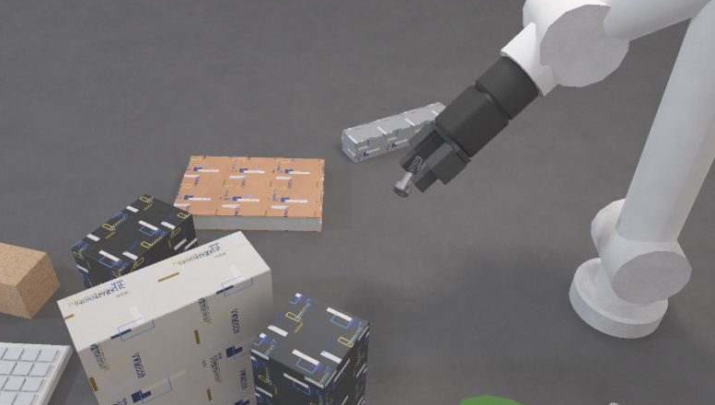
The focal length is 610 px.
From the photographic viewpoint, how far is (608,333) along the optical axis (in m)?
0.752

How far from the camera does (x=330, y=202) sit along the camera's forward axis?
94.4 cm

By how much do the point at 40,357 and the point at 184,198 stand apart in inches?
11.55

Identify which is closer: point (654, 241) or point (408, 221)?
point (654, 241)

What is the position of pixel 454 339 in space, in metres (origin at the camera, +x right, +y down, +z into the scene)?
(0.118, 0.168, 0.745)

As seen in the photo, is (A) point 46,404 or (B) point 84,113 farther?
(B) point 84,113

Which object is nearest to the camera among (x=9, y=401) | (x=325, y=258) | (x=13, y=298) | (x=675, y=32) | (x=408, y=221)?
(x=9, y=401)

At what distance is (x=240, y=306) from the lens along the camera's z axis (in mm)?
530

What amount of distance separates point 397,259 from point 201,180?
32.2 cm

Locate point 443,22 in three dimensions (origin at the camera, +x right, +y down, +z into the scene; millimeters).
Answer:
(211, -442, 1503)

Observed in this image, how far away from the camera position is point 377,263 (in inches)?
33.17

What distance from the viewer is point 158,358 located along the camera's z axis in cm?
50.7

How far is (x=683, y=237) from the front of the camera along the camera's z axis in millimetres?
908

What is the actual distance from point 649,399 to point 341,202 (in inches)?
19.38

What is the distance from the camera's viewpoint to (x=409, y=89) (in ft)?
4.040

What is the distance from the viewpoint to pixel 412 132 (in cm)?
105.9

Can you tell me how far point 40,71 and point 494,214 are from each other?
93.9 centimetres
